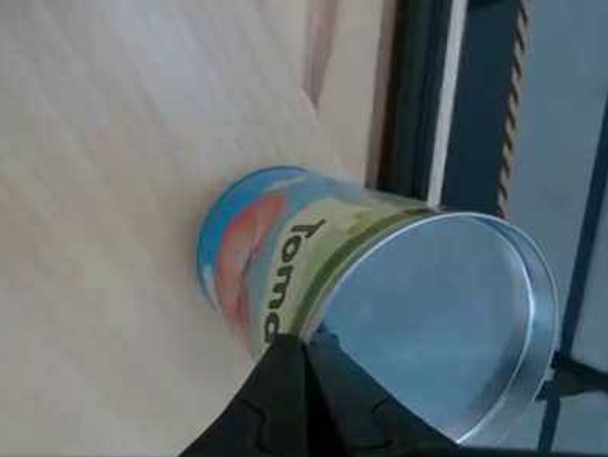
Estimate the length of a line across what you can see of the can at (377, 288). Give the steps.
Actual size ≈ 11.5 cm
Endpoints: (206, 217), (549, 360)
Size in pixels = √((549 − 206)² + (360 − 217)²) = 372 px
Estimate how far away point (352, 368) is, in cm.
8.6
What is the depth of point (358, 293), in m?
0.121
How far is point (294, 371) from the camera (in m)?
0.085
